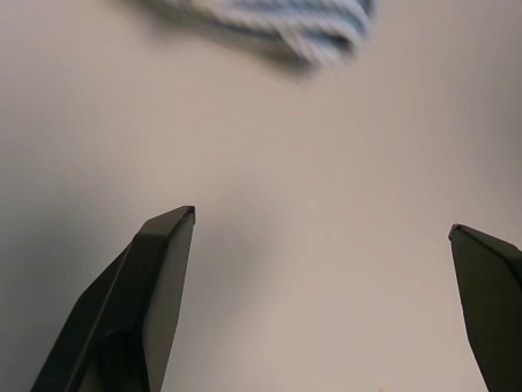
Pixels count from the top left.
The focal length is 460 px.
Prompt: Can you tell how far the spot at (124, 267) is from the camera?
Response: around 9.1 cm

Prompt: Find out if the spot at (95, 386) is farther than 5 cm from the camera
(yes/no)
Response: yes

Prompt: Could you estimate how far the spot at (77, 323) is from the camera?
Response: around 7.9 cm

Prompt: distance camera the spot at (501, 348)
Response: around 9.3 cm

